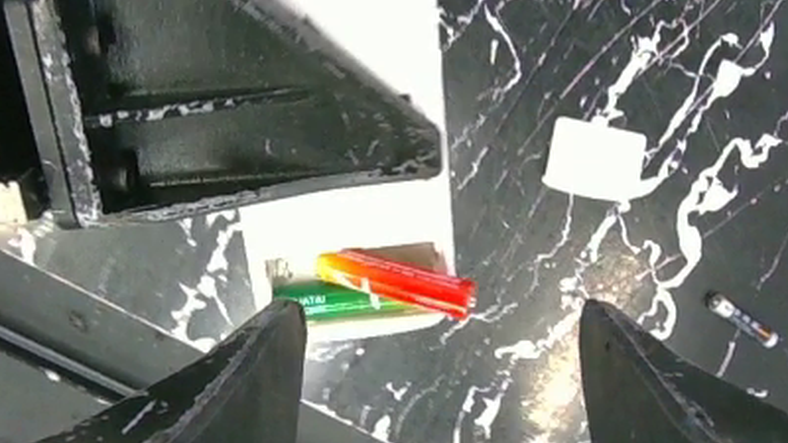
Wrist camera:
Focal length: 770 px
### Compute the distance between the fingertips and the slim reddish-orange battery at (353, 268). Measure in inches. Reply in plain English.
2.3 inches.

